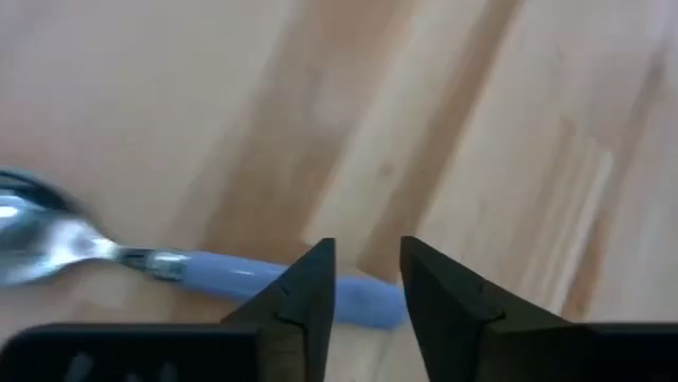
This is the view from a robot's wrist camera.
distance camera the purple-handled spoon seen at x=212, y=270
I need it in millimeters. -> Around 117 millimeters
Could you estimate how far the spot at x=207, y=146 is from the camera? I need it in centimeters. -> Around 12.0 centimeters
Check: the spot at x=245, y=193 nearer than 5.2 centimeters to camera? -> No
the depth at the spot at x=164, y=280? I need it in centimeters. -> Around 11.4 centimeters
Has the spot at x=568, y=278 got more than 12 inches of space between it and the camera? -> No
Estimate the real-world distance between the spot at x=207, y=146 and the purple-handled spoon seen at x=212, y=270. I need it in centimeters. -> Around 4.2 centimeters
